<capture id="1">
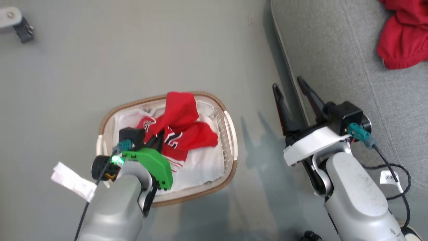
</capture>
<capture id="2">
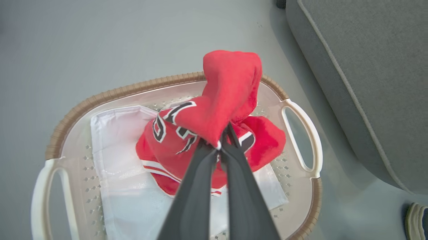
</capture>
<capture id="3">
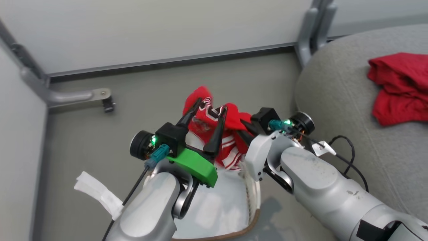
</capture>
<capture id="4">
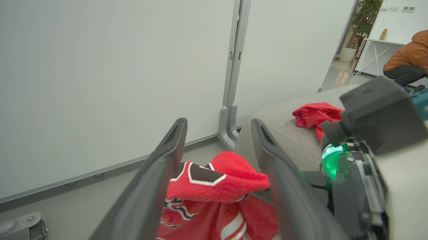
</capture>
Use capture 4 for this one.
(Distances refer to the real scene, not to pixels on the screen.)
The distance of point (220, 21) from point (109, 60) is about 40.0 cm.
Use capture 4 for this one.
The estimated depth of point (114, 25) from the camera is 43.0 cm.
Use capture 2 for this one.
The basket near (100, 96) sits 17.1 cm from the camera.
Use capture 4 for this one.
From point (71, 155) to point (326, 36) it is 143.6 cm.
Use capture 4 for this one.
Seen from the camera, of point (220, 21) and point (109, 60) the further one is point (220, 21).
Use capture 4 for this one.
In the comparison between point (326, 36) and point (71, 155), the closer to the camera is point (71, 155).
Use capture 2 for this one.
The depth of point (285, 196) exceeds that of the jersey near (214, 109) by 15.9 cm.
